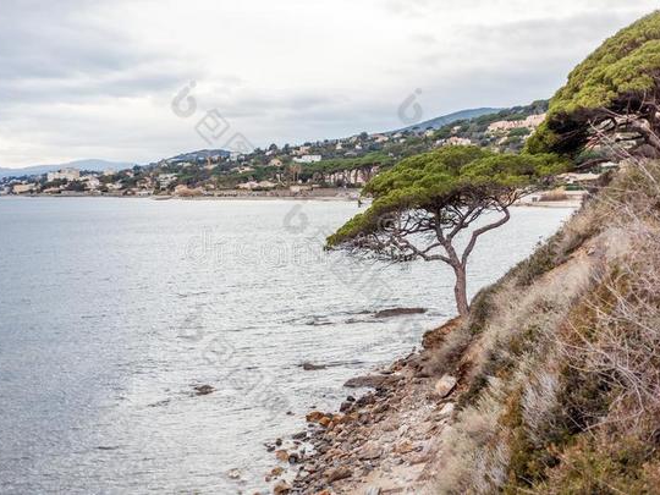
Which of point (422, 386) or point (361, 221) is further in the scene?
point (361, 221)

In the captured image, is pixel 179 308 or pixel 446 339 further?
pixel 179 308

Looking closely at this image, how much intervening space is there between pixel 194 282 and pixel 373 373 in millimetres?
29279

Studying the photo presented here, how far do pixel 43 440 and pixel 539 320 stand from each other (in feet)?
48.4

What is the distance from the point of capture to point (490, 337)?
1116cm

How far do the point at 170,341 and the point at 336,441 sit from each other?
16.5 metres

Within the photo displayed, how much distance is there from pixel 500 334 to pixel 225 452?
27.8 feet

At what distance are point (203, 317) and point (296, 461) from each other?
21.1 meters

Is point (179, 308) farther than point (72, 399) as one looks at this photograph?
Yes

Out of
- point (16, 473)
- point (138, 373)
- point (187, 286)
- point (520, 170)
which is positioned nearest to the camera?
point (16, 473)

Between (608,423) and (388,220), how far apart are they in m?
15.7

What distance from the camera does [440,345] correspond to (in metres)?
17.7

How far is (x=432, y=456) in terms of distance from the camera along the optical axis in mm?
10246

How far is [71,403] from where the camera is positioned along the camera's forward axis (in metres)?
20.9

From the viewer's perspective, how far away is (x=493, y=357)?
400 inches

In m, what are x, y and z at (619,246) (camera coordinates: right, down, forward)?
(3.53, -0.02, 7.75)

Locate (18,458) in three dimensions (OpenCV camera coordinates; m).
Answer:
(-8.03, 5.46, 16.50)

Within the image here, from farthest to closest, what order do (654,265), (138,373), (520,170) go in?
(138,373), (520,170), (654,265)

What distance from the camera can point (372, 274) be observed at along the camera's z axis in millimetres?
43979

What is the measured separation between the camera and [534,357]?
24.5ft

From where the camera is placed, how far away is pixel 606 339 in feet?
19.6

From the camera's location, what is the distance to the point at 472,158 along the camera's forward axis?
21.4 m

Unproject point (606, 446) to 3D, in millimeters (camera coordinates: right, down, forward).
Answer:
(2177, 1567, 4991)
